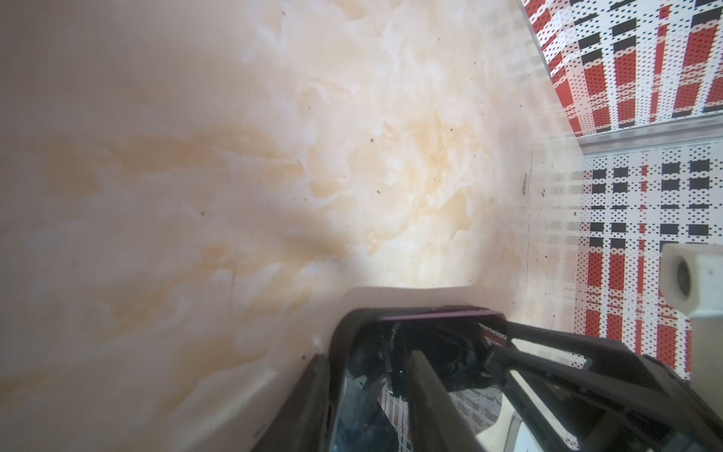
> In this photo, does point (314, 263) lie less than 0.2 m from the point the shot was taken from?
yes
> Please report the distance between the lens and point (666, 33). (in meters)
0.321 m
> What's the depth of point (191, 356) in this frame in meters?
0.070 m
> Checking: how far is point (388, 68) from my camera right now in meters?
0.121 m
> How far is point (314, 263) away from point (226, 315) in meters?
0.032 m
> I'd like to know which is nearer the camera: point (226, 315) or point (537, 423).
point (226, 315)
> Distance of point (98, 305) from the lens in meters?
0.057 m
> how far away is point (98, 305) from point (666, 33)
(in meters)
0.566 m
